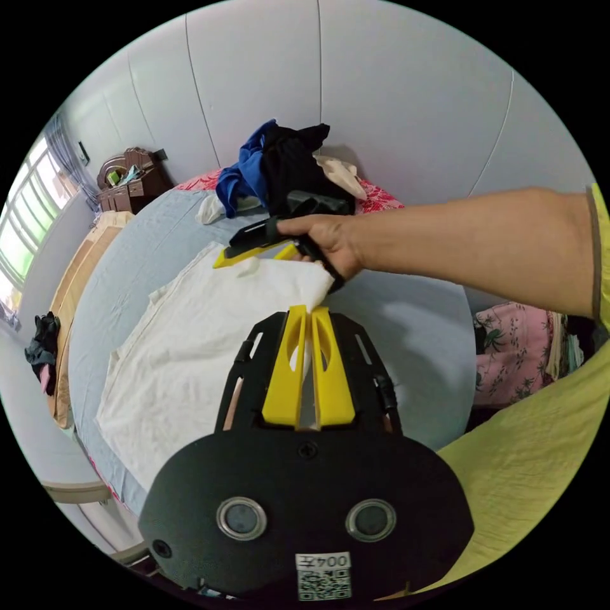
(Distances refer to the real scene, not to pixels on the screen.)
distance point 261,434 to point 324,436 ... 2.1 cm
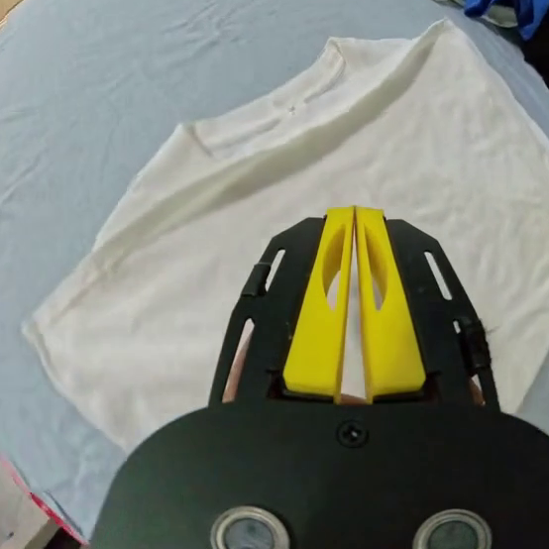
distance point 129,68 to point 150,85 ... 4.8 cm
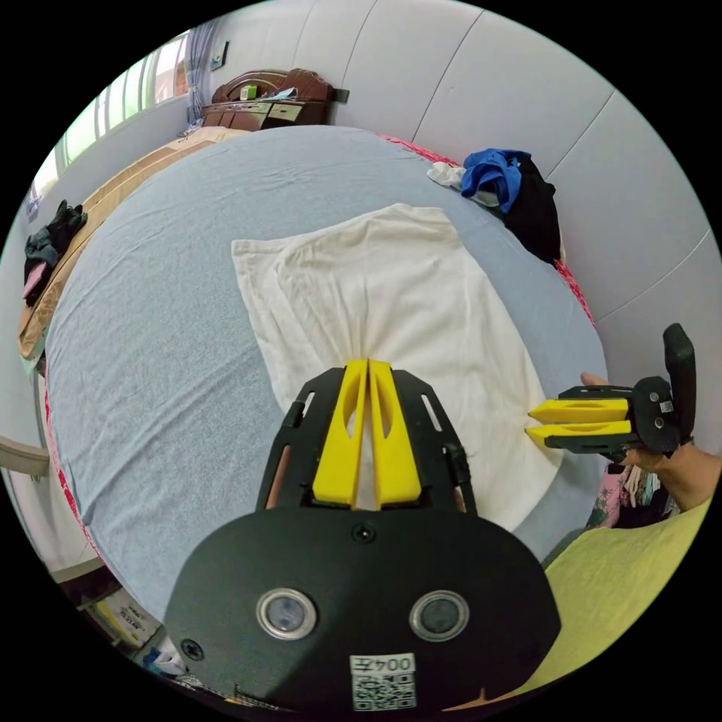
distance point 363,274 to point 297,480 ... 23.6 cm
